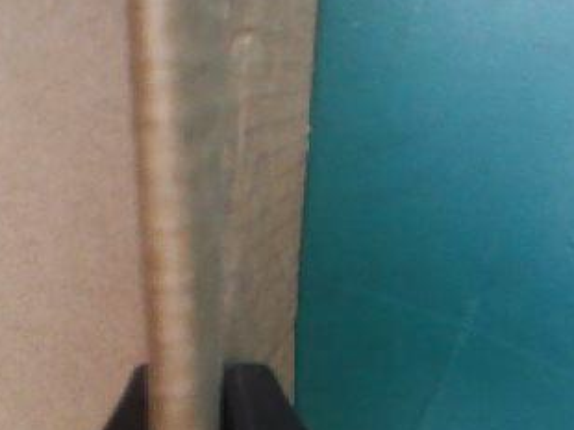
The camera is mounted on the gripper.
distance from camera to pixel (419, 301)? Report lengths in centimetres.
17.0
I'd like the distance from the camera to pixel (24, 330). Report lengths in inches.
6.9
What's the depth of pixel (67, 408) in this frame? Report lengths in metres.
0.176
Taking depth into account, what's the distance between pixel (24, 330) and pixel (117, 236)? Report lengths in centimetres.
2.8
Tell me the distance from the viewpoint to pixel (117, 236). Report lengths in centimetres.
16.8
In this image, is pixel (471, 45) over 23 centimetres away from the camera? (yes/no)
no
